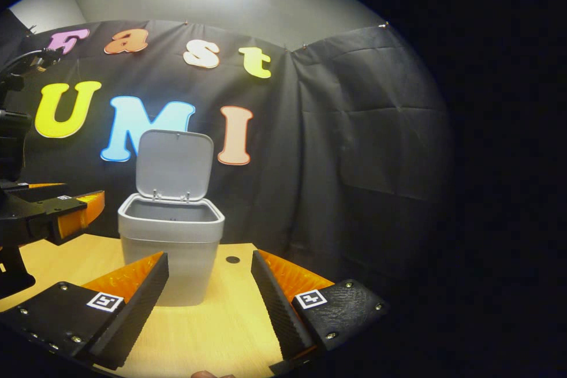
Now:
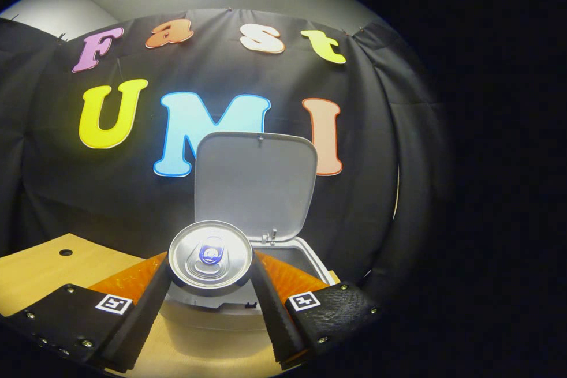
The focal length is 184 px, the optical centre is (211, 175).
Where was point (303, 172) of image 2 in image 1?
[205, 160]
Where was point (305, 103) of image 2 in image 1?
[223, 109]
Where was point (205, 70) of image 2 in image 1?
[150, 78]
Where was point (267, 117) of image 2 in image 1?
[190, 119]
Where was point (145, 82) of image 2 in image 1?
[99, 84]
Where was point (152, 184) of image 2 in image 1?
[98, 167]
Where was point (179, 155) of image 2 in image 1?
[122, 145]
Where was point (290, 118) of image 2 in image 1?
[209, 121]
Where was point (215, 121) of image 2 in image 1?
[151, 120]
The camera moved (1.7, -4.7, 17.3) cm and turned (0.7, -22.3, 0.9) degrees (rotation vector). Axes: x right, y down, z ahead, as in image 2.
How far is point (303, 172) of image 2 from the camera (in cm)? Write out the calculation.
Match in image 1: (205, 160)
Lens distortion: too large to triangulate
Depth ~ 26.7 cm
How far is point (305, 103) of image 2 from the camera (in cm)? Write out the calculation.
Match in image 1: (223, 109)
Lens distortion: too large to triangulate
Depth ~ 52.7 cm
